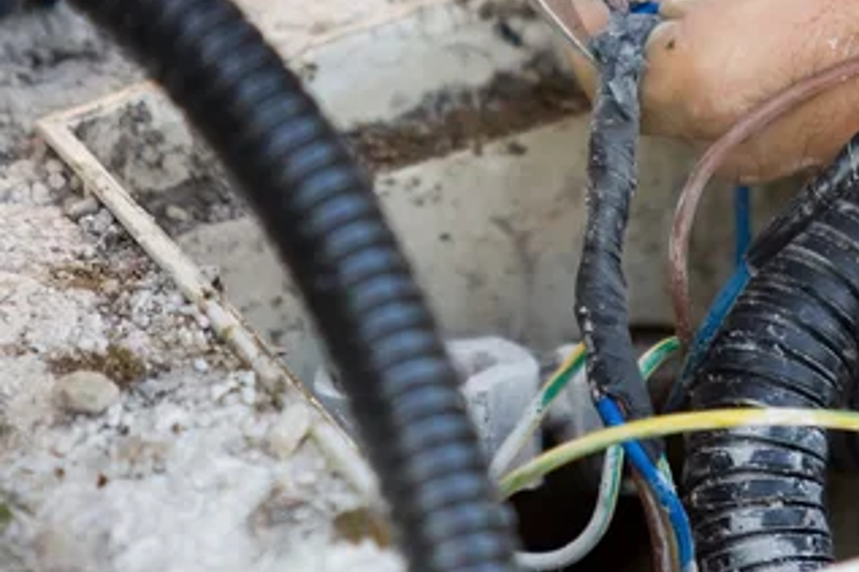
the white wire near 589,532 camera depth: 0.539 m
closest to lens, the spot at pixel 223,58 or the electrical cable near 613,218: the spot at pixel 223,58
dist the blue wire near 719,299 to the white wire near 589,532: 0.065 m
estimated depth of the blue wire near 719,299: 0.583 m
